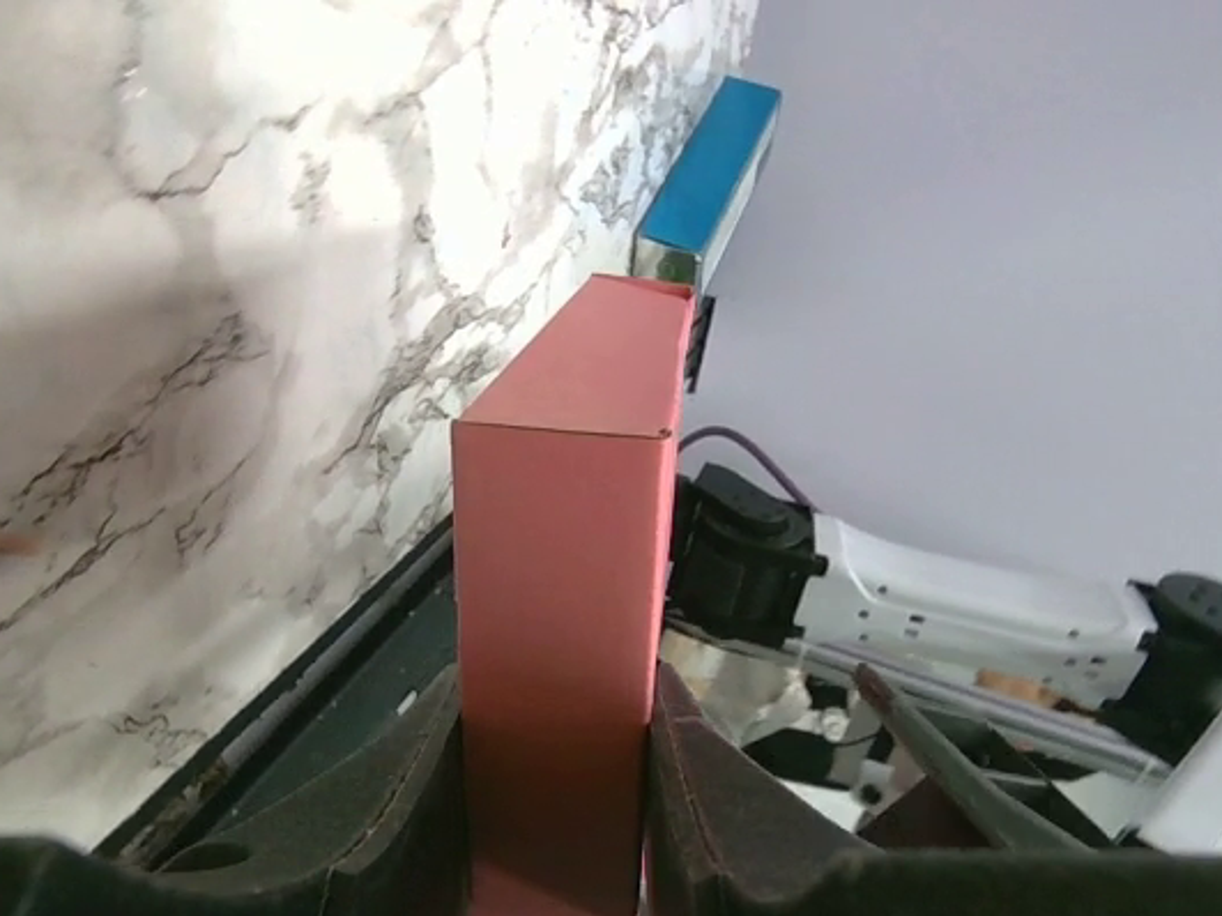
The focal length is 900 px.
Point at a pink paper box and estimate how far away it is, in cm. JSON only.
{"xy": [569, 443], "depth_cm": 9.7}
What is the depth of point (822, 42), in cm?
65.3
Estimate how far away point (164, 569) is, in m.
0.208
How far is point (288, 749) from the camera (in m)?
0.303
